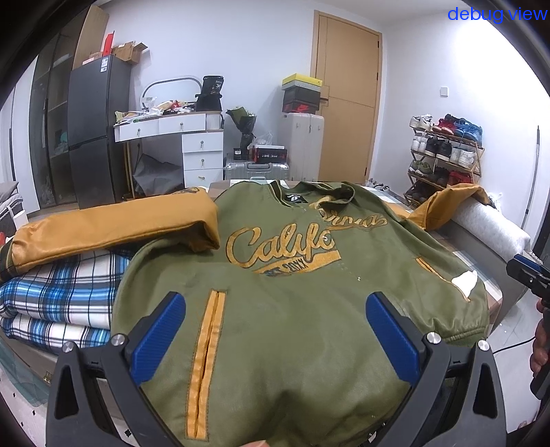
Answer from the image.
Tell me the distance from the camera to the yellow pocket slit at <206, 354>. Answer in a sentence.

In camera coordinates, the yellow pocket slit at <206, 354> has a depth of 13.4 centimeters.

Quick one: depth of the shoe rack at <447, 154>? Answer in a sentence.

In this image, the depth of the shoe rack at <447, 154> is roughly 108.9 centimeters.

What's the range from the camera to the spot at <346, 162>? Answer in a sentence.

In camera coordinates, the spot at <346, 162> has a depth of 224.1 centimeters.

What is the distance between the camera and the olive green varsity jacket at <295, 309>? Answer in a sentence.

The estimated depth of the olive green varsity jacket at <295, 309> from the camera is 18.5 centimeters.

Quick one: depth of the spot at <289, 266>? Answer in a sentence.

As far as I can tell, the spot at <289, 266> is 27.9 centimeters from the camera.

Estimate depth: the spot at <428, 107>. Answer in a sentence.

The distance from the camera to the spot at <428, 107> is 131.9 centimeters.

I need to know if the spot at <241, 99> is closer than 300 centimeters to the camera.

yes

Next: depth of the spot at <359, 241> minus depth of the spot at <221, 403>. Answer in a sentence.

The distance from the camera to the spot at <359, 241> exceeds that to the spot at <221, 403> by 25.1 centimeters.

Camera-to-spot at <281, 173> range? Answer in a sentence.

The z-distance from the camera to the spot at <281, 173> is 147.0 centimeters.

